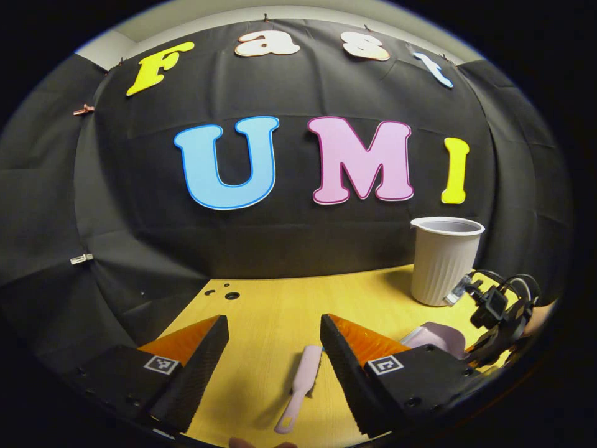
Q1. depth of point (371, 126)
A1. Roughly 55.6 cm from the viewpoint.

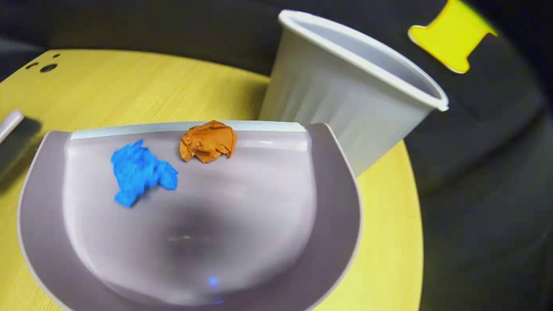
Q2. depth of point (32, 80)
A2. Roughly 43.2 cm from the viewpoint.

